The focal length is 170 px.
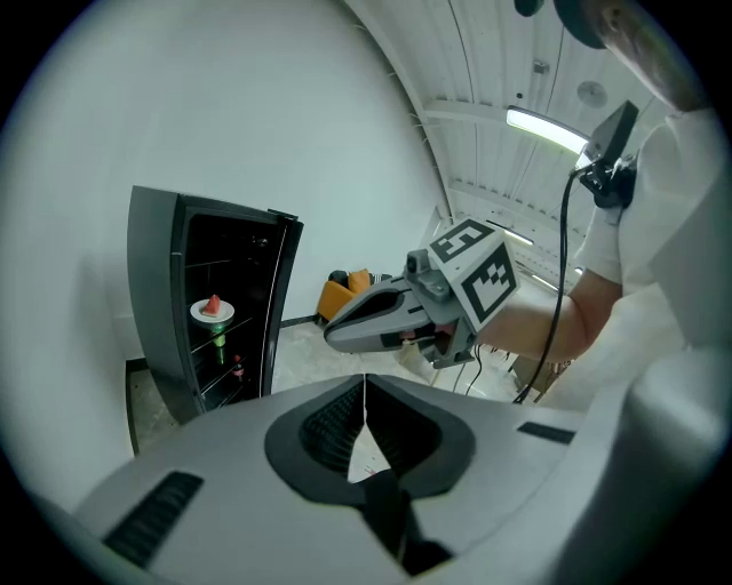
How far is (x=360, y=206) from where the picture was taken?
1.580 metres

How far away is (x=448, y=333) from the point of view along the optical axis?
0.149 m

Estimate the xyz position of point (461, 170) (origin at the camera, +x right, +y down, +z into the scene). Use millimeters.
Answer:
(1573, -2014, 2288)

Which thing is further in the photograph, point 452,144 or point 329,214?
point 452,144

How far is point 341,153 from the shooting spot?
1.105 meters

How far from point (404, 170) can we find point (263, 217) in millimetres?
2028

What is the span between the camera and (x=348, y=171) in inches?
49.30

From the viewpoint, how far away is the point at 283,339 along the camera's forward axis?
1.389 m

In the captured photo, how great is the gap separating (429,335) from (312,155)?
1.324 m

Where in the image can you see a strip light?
(550, 128)

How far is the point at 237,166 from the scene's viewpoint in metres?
0.663

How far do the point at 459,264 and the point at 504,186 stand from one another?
328.4 cm

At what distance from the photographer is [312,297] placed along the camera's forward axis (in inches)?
65.69

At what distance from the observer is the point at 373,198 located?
165.7cm

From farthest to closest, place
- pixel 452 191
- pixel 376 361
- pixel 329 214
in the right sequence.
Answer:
pixel 452 191 > pixel 376 361 > pixel 329 214

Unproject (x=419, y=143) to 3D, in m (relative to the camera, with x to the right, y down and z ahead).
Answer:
(0.669, -1.885, 1.725)

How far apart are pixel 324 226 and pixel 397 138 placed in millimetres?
1251

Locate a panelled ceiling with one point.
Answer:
[482,69]
